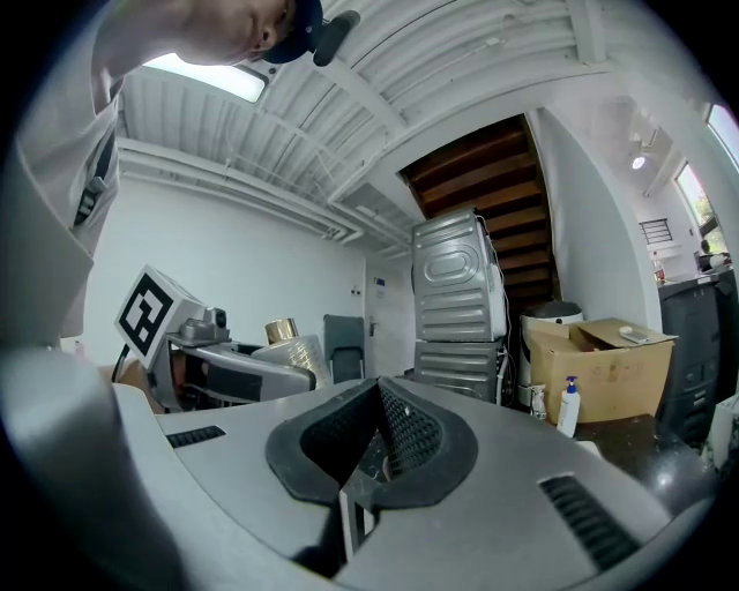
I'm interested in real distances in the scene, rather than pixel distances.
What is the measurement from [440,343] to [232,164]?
2607mm

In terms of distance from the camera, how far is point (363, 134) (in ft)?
4.072

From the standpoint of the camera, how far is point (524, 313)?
1249 millimetres

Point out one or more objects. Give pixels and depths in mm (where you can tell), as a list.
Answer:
- cardboard box [602, 363]
- held bottle [289, 348]: 134 mm

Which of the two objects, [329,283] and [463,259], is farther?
[329,283]

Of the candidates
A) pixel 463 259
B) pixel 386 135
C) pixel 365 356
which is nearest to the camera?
pixel 463 259

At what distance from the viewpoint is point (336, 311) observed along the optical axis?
235.9 centimetres

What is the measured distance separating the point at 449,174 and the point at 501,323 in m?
1.458

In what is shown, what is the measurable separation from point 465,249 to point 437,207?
103.6cm

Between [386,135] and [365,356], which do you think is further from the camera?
[365,356]

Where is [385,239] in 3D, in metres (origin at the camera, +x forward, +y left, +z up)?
(2.889, -0.164, 0.915)

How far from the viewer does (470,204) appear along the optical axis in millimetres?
1556

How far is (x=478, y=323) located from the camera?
33.54 inches

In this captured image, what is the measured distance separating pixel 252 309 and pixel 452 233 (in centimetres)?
193.1

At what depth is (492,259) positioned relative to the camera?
101.8cm

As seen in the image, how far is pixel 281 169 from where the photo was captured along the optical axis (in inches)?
60.84

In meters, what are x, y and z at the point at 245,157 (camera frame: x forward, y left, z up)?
(1.287, 1.359, 1.419)

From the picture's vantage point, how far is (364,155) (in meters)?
1.458
